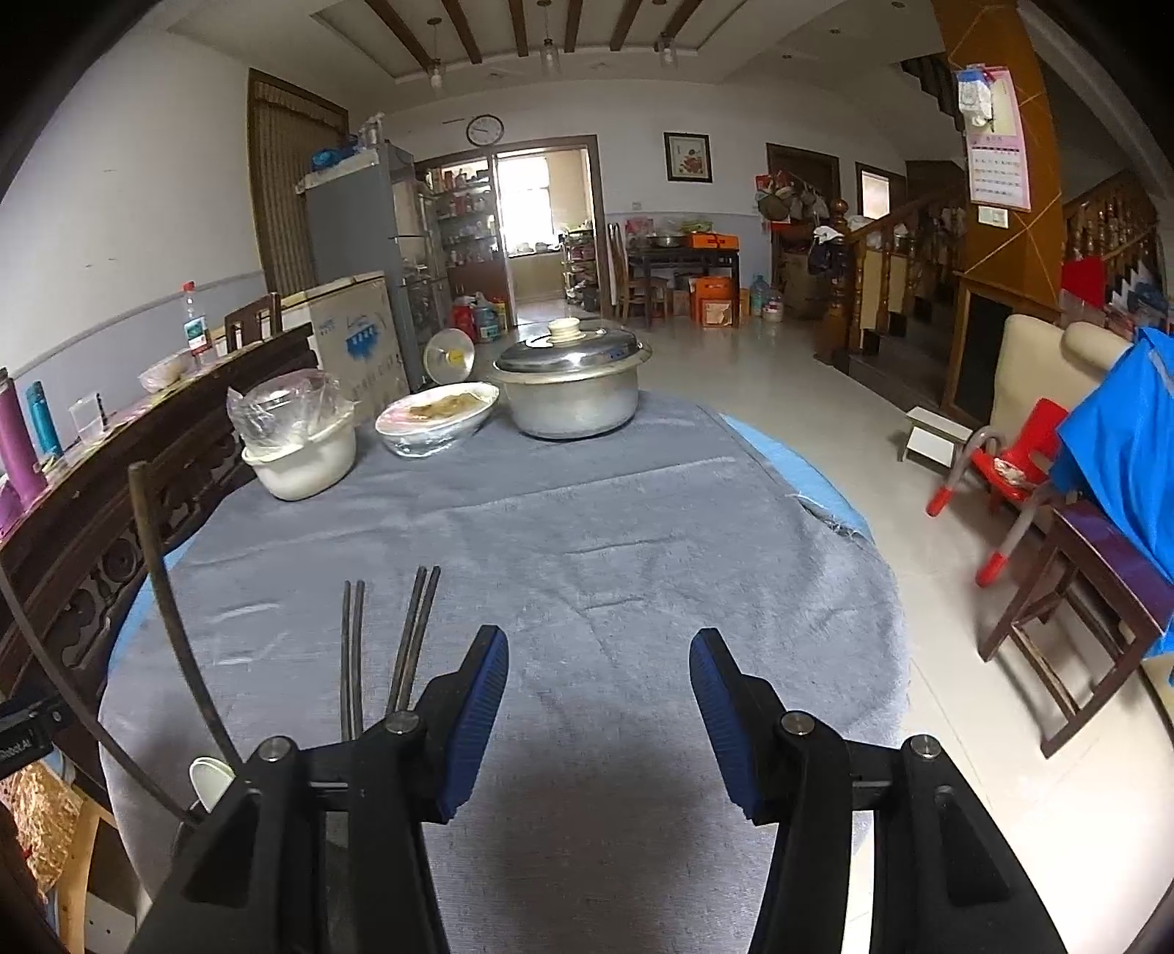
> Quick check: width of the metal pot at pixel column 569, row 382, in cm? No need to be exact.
20 cm
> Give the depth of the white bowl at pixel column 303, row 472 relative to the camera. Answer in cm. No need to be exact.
50 cm
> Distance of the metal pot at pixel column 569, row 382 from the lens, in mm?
521 mm
